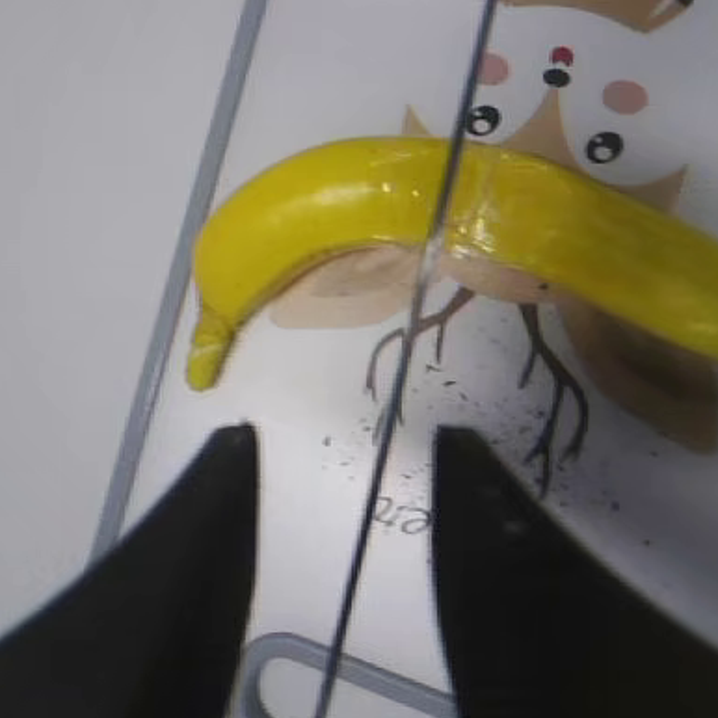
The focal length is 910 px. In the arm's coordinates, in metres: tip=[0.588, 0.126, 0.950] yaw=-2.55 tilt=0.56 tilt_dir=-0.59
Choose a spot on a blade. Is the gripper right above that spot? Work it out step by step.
Blade: at (389, 417)
Spot straight below the gripper: (463, 441)
Error right in the picture ≈ -0.023 m
Error up in the picture ≈ 0.007 m
Picture right, in the arm's axes = (cos(yaw), sin(yaw)) = (cos(-2.55), sin(-2.55)) = (-0.830, -0.558)
Picture up, in the arm's axes = (-sin(yaw), cos(yaw)) = (0.558, -0.830)
Move = error right × picture right + error up × picture up = -0.023 × (-0.830, -0.558) + 0.007 × (0.558, -0.830) = (0.023, 0.007) m
Target = tip + move = (0.588, 0.126) + (0.023, 0.007) = (0.611, 0.133) m
Length of the move = √(0.023² + 0.007²) = 0.024 m
Lined up (within 0.02 m)? 0.024 ≥ 0.02, so no
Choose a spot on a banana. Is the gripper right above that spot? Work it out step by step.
Banana: at (527, 212)
Spot straight below the gripper: (463, 441)
Error right in the picture ≈ 0.022 m
Error up in the picture ≈ 0.065 m
Picture right, in the arm's axes = (cos(yaw), sin(yaw)) = (cos(-2.55), sin(-2.55)) = (-0.830, -0.558)
Picture up, in the arm's axes = (-sin(yaw), cos(yaw)) = (0.558, -0.830)
Move = error right × picture right + error up × picture up = 0.022 × (-0.830, -0.558) + 0.065 × (0.558, -0.830) = (0.018, -0.066) m
Target = tip + move = (0.588, 0.126) + (0.018, -0.066) = (0.606, 0.060) m
Length of the move = √(0.018² + (-0.066)²) = 0.068 m
Lined up (within 0.02 m)? 0.068 ≥ 0.02, so no
